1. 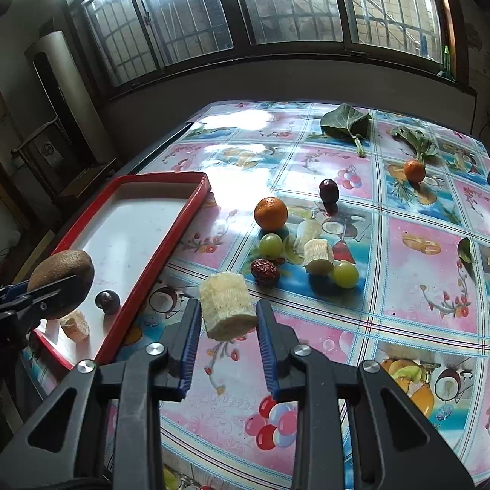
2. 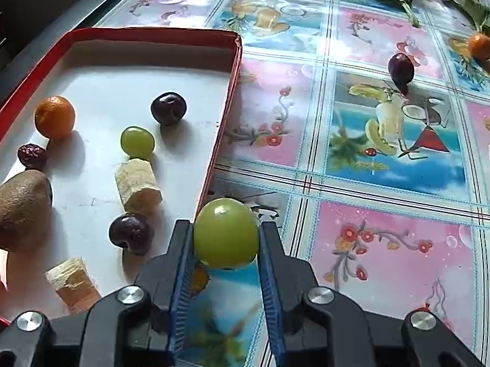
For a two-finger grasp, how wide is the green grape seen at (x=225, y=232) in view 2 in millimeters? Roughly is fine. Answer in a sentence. Side to side, the width of the green grape seen at (x=225, y=232) in view 2 is about 22 millimetres.
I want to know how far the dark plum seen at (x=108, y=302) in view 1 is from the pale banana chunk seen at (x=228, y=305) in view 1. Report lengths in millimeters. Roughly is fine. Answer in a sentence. From the dark plum seen at (x=108, y=302) in view 1 to the pale banana chunk seen at (x=228, y=305) in view 1 it is 163 millimetres.
